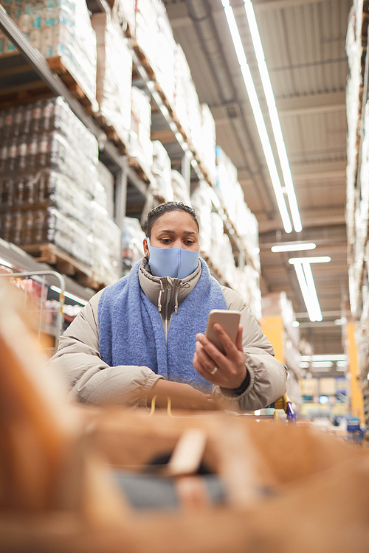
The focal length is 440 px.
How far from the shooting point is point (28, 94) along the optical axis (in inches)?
140

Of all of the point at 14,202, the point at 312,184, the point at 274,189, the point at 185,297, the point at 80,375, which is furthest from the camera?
the point at 312,184

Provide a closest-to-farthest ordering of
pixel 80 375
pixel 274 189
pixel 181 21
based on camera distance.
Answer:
pixel 80 375
pixel 181 21
pixel 274 189

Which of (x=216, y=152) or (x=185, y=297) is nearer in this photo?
(x=185, y=297)

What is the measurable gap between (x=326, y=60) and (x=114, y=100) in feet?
19.9

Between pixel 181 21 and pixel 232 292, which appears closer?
pixel 232 292

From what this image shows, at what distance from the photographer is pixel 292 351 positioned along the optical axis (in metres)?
15.4

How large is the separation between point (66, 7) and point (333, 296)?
61.0 feet

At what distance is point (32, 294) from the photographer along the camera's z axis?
2854 mm

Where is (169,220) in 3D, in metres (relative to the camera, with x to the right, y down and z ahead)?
(-0.08, -0.28, 2.21)

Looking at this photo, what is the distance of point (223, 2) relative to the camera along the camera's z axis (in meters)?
4.93

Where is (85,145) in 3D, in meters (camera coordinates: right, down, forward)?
(-0.75, -1.00, 3.35)

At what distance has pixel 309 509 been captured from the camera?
13.2 inches

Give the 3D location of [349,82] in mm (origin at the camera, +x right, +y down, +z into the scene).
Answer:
(2166, -2544, 5758)

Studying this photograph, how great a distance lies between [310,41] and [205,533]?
889 centimetres

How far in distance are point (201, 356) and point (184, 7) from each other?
7269 millimetres

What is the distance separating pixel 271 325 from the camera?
1216 cm

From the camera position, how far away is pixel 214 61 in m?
7.83

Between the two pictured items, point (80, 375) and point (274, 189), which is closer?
point (80, 375)

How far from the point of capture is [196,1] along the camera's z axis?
6672 mm

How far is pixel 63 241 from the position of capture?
9.73 ft

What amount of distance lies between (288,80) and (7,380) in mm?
9417

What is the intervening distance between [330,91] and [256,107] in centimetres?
338
